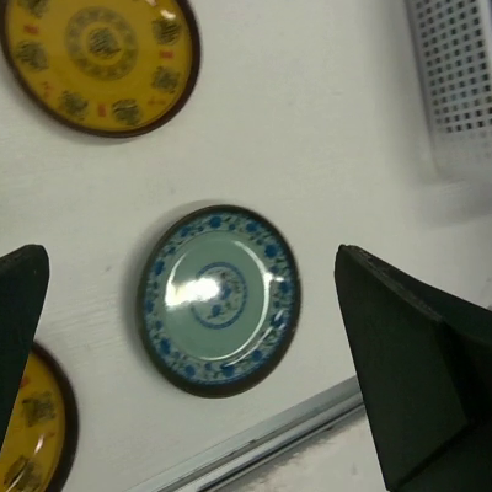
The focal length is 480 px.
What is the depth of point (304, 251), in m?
0.438
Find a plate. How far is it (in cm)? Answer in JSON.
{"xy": [220, 285], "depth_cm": 39.1}
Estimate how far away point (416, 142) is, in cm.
52.0
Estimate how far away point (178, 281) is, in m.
0.374
